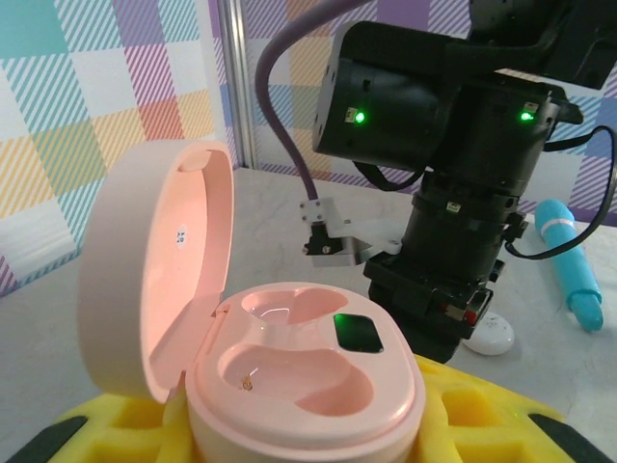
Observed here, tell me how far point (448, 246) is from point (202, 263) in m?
0.163

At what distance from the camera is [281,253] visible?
0.518 metres

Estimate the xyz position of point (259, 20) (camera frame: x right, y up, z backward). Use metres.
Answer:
(-0.085, 0.417, -0.741)

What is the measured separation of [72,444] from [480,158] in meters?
0.203

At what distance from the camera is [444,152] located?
210mm

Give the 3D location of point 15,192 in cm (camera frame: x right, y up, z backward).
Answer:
(-36.8, 5.2, -48.0)

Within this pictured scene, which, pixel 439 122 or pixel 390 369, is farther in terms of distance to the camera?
pixel 439 122

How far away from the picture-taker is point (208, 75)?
75.2cm

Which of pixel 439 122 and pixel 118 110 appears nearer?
pixel 439 122

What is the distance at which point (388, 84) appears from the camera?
0.180 meters

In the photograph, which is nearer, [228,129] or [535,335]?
[535,335]

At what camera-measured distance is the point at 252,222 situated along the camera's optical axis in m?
0.604

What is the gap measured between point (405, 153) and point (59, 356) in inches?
14.93

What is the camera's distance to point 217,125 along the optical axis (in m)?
0.802

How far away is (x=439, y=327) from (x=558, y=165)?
554 millimetres

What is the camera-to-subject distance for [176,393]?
64mm

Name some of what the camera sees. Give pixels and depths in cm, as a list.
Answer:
- pink pebble-shaped plastic charging case [299, 381]: 6.0 cm

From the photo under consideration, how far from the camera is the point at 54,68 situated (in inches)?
19.49
